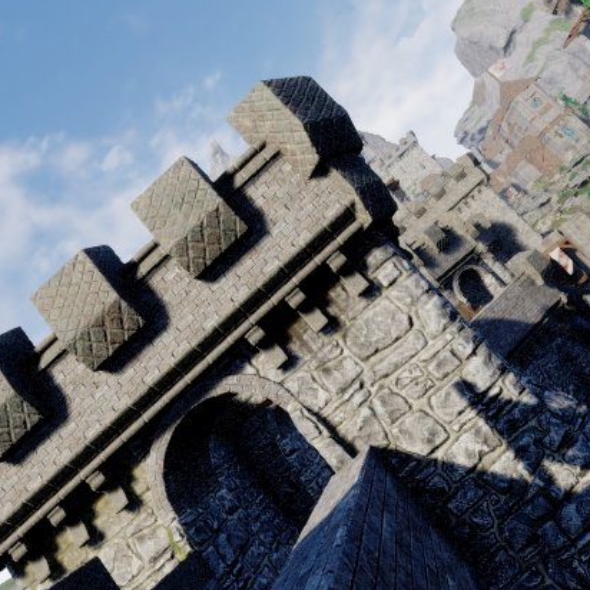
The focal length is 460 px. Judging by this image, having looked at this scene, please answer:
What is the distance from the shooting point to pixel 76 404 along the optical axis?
8.86 metres

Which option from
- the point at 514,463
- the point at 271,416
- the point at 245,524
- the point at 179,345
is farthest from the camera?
the point at 271,416

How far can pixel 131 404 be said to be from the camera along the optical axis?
8.56m

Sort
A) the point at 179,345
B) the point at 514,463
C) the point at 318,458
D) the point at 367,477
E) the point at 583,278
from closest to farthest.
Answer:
the point at 367,477
the point at 514,463
the point at 179,345
the point at 318,458
the point at 583,278

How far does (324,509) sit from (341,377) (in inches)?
110

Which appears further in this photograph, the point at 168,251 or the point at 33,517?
the point at 33,517

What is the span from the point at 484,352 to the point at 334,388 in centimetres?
275

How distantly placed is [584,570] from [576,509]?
0.95m

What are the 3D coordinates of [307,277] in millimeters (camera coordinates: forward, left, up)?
(8283, -239, 325)

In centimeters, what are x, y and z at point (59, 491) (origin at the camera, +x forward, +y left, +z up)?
(884, 435, -366)

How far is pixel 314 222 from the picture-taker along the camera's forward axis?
27.1 ft

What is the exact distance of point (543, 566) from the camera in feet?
23.6

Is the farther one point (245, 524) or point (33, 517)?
point (245, 524)

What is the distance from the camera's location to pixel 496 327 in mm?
24556

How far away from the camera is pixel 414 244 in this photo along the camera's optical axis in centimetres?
5072

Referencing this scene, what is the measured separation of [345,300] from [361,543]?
15.8 ft

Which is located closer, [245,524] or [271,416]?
[245,524]

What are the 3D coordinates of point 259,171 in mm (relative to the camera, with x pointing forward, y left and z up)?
(8611, 629, 2303)

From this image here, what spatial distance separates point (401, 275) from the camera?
829cm

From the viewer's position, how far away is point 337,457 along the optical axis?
7.96 m

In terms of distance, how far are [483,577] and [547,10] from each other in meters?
91.5

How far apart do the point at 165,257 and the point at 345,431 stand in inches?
182

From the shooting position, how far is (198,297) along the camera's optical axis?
8.59 metres
